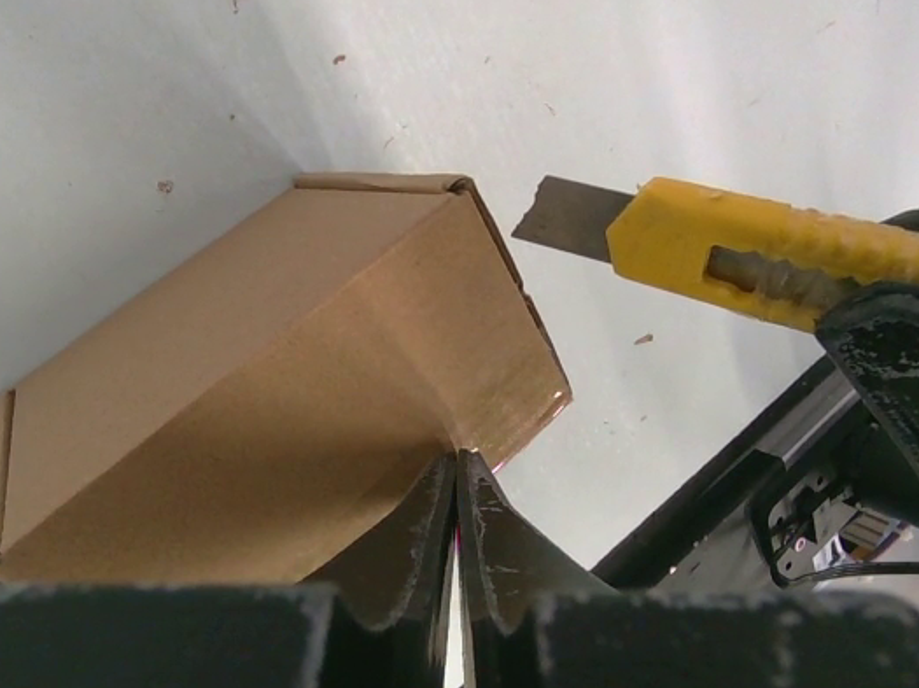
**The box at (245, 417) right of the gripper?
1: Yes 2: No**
2

